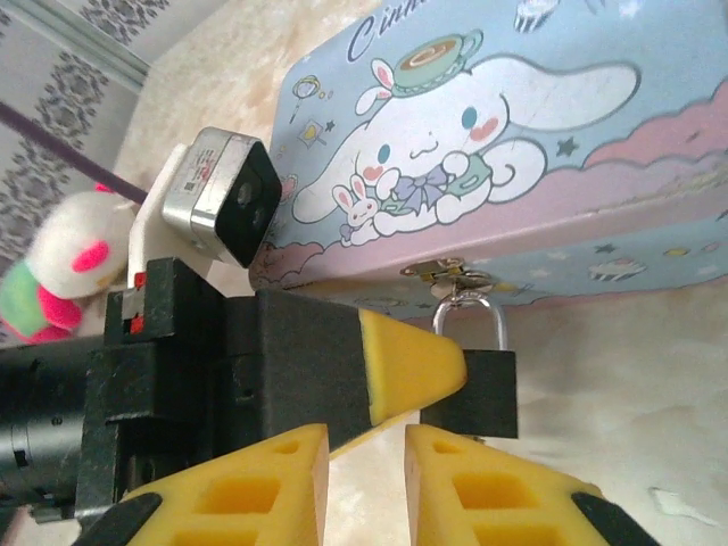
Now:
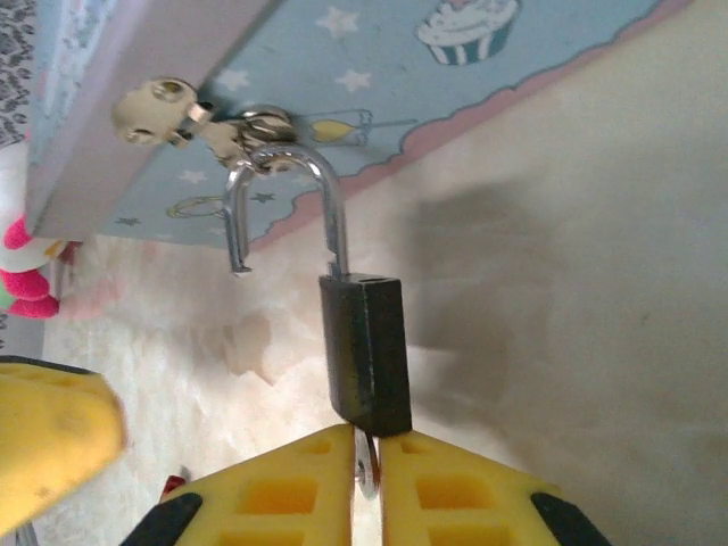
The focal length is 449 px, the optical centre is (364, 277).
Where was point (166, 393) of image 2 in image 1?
hidden
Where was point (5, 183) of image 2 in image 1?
[82, 218]
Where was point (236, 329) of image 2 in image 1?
hidden
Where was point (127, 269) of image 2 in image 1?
hidden
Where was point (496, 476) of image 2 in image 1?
on the gripper
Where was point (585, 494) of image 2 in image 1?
[615, 337]
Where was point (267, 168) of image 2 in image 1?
moved
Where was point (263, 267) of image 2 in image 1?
hidden
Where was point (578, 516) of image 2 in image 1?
on the gripper
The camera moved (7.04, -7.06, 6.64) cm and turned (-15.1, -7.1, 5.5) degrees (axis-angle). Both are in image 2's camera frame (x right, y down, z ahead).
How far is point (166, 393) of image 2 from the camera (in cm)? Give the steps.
Match in image 1: hidden, so can't triangulate
Estimated depth ≈ 24.2 cm
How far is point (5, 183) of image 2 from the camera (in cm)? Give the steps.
Match in image 1: (82, 218)
Lens distortion: small
With the camera's turn undone = (82, 218) rotated by (15.1, 7.1, -5.5) degrees = (130, 125)
Parallax in x = 130 - 5 = 125 px
Pixels from centre = 130 - 364 = -234 px
Depth = (focal length × move right - pixels from centre × move ahead) / parallax = (449 × 7.04 - (-234) × 6.64) / 125 = (3160.96 - (-1553.76)) / 125 = 4714.72 / 125 = 37.7 cm
